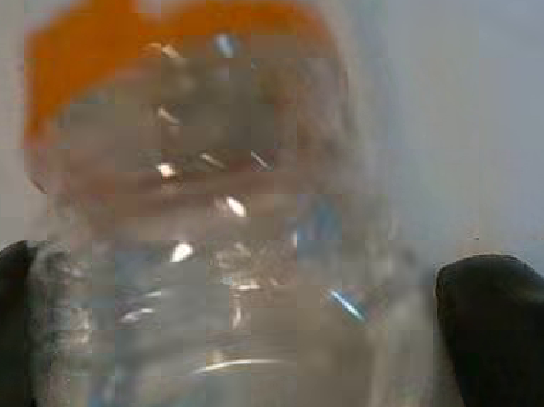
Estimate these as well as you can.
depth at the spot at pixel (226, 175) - 90 millimeters
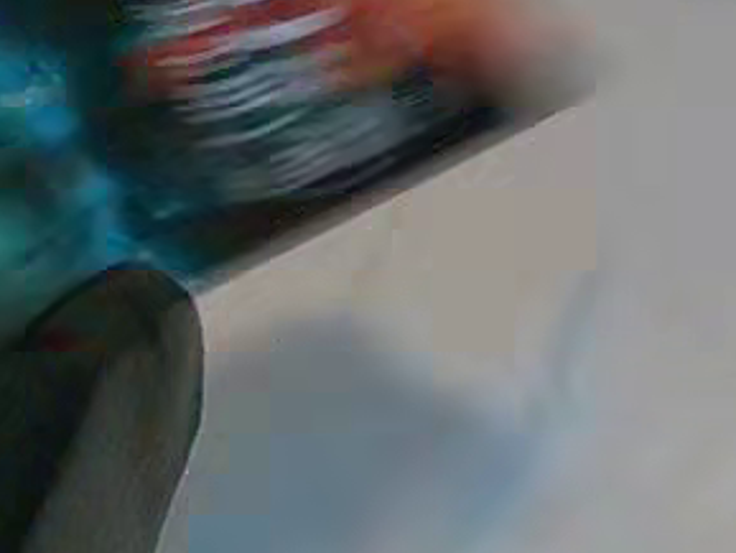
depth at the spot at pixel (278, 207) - 240 millimeters
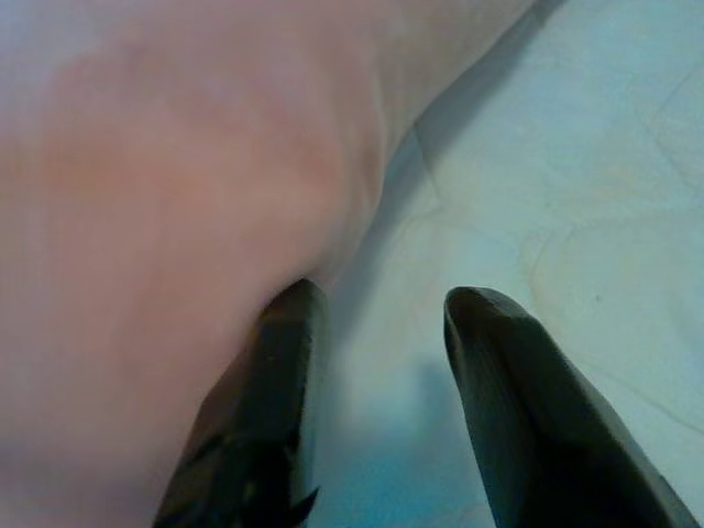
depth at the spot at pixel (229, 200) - 95 millimeters
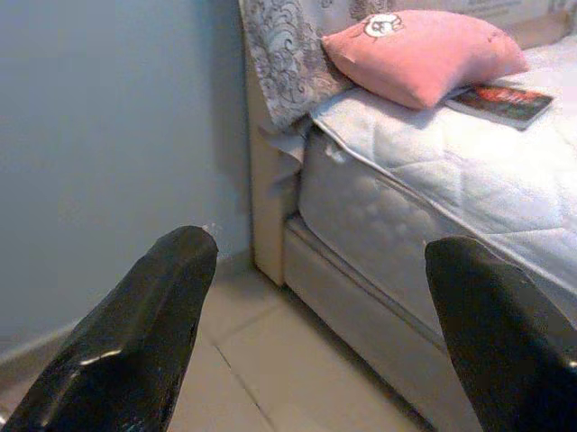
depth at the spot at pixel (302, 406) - 806 millimeters
